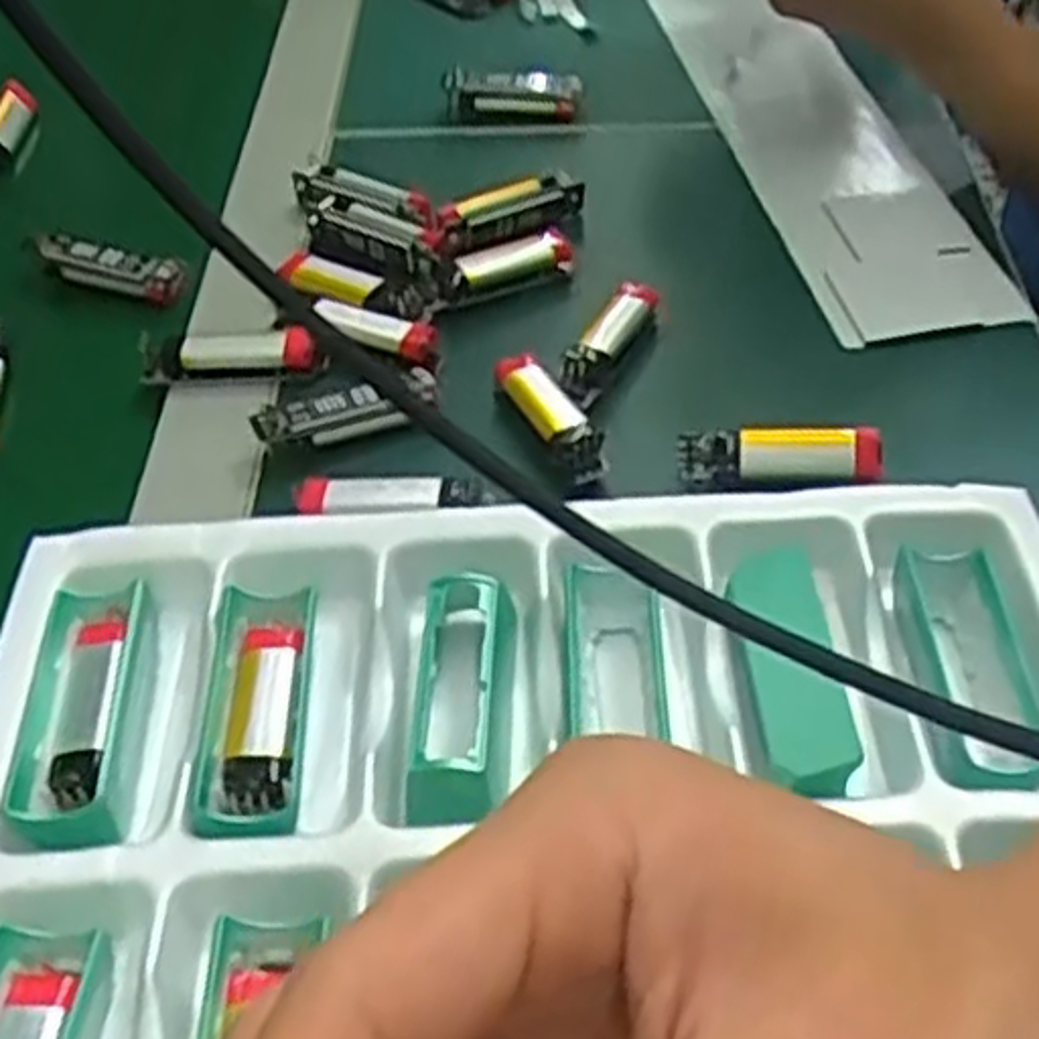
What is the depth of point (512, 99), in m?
0.596
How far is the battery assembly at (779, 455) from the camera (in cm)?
43.9
